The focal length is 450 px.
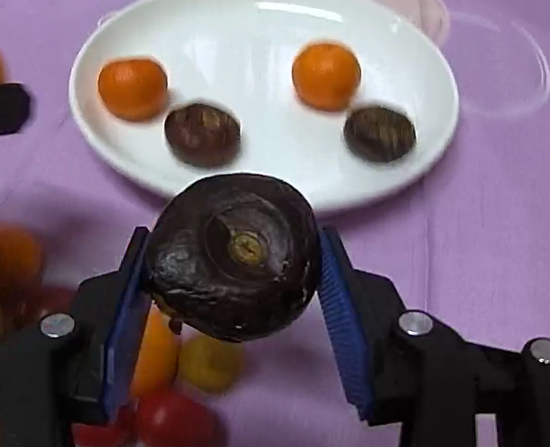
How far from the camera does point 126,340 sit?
8.7 centimetres

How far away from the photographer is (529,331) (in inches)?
7.76

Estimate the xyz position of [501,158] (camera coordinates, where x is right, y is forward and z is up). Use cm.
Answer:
(14.7, 26.5, 3.5)

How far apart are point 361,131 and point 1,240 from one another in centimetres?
19.8

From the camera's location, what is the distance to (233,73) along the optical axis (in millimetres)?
310

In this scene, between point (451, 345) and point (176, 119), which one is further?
point (176, 119)

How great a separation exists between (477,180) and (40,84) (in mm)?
312

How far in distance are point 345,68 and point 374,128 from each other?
4.7cm

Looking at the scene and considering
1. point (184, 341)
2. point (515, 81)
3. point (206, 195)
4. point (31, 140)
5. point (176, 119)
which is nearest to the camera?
point (206, 195)

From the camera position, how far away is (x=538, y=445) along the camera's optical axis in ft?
0.18

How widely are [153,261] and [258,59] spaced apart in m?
0.25

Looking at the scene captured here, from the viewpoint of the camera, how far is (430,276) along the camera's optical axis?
0.22 meters

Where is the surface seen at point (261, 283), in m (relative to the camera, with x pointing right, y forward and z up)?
(-0.003, 0.105, -0.014)

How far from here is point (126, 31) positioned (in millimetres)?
306

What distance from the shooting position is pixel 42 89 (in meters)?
0.29

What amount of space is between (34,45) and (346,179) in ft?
0.94

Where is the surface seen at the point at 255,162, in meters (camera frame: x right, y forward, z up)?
(-0.011, 0.258, 0.035)

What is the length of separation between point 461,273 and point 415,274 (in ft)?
0.08

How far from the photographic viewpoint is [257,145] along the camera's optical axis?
0.878ft

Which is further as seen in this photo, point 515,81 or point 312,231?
point 515,81

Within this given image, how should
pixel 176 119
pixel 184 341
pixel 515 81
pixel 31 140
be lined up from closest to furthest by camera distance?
pixel 184 341 → pixel 176 119 → pixel 31 140 → pixel 515 81

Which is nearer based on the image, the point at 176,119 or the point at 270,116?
the point at 176,119

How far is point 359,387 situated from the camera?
0.254 ft
